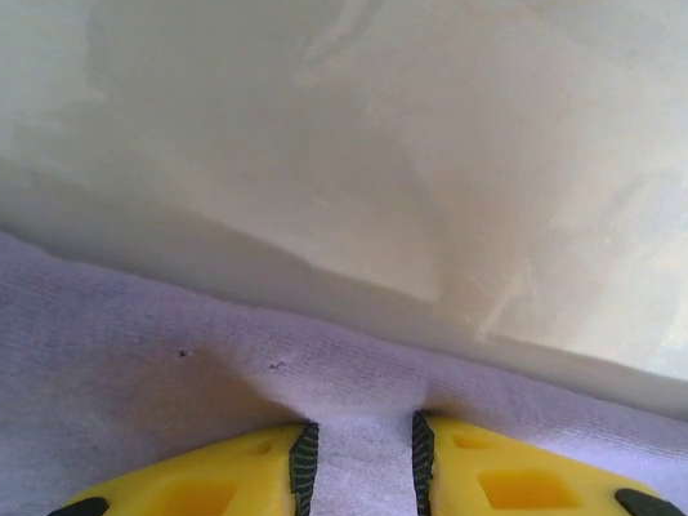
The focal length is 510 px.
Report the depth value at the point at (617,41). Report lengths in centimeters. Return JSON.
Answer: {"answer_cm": 6.9}
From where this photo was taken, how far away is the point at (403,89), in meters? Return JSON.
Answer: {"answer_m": 0.066}
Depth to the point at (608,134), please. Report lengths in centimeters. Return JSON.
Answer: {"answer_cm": 7.6}
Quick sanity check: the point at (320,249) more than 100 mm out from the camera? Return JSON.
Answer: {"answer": false}
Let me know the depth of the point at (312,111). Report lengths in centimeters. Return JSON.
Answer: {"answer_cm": 6.5}
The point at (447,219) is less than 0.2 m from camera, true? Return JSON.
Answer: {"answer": true}
